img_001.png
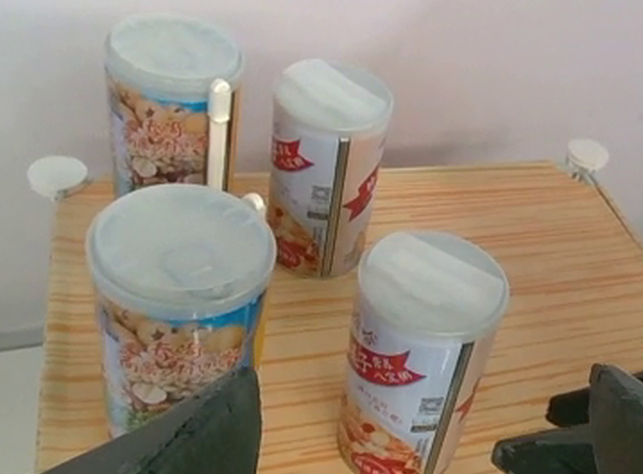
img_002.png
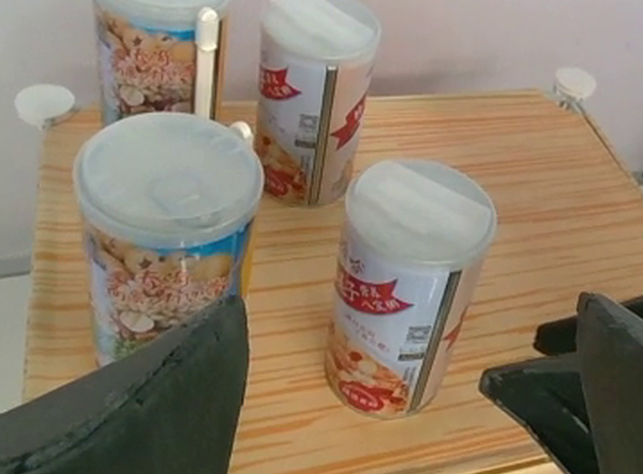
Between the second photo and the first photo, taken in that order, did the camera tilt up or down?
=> up
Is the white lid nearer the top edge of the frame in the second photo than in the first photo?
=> yes
